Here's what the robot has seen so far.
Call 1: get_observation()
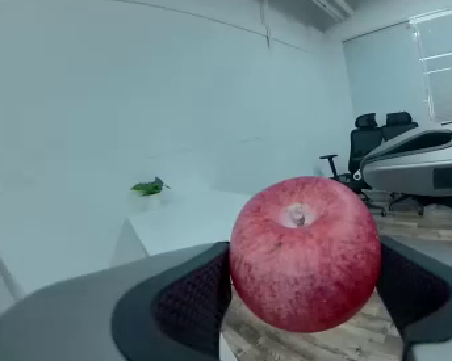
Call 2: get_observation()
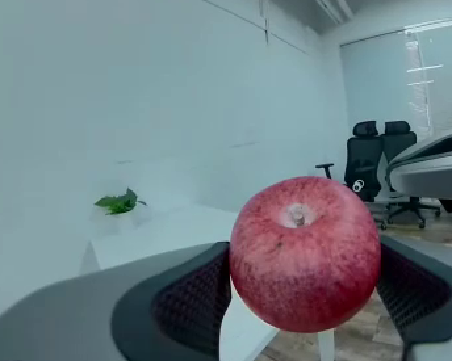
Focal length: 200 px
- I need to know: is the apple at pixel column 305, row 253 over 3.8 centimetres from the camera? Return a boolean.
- true
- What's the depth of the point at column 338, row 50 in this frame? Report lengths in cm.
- roughly 211 centimetres
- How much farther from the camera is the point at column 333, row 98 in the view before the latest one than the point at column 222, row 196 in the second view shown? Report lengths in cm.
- 110 centimetres
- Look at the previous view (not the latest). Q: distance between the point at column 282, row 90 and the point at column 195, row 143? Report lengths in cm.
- roughly 115 centimetres
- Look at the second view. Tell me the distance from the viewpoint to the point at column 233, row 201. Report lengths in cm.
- roughly 145 centimetres
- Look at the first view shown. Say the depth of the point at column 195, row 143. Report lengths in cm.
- roughly 146 centimetres
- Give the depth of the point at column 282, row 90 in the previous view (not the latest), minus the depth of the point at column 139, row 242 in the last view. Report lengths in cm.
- 107 centimetres
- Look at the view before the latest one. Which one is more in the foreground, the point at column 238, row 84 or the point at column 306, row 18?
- the point at column 238, row 84
